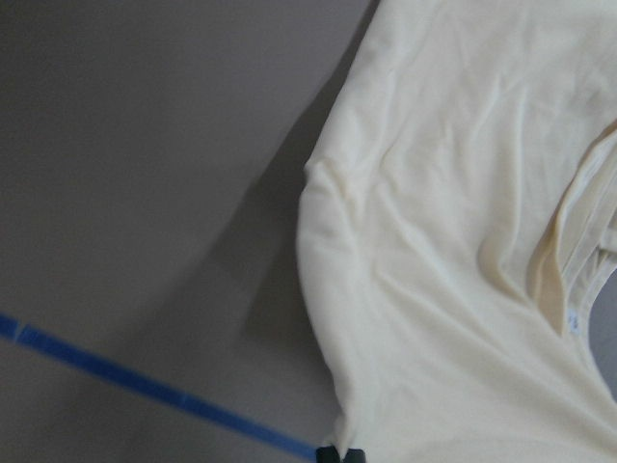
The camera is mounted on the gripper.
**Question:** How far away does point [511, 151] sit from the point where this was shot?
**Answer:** 338 millimetres

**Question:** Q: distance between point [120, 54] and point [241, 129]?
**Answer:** 75 millimetres

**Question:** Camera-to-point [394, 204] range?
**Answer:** 289 millimetres

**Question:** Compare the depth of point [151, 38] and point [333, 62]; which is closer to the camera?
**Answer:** point [151, 38]

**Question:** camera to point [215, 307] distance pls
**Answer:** 269 millimetres

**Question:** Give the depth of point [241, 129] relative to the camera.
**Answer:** 269 millimetres

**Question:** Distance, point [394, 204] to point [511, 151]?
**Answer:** 118 millimetres

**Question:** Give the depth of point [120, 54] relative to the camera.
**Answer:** 239 millimetres

